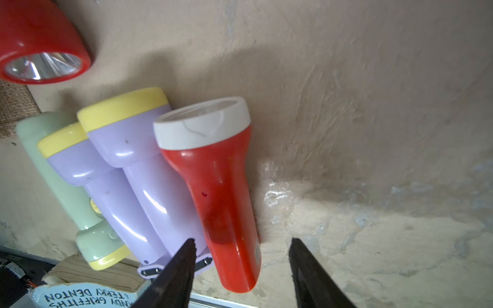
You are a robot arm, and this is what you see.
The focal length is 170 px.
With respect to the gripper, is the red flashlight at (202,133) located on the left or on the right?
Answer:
left
